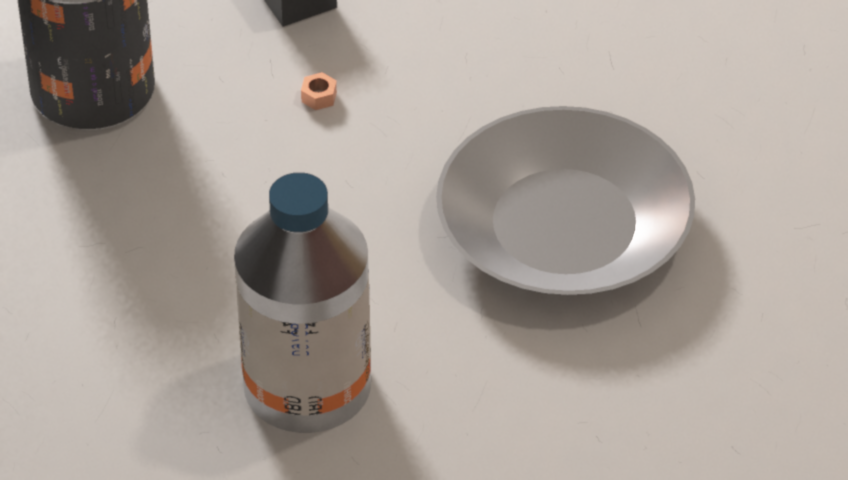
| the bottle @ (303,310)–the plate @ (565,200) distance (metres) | 0.24 |
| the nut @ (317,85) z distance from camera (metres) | 1.83 |
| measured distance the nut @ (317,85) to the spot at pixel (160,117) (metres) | 0.09 |
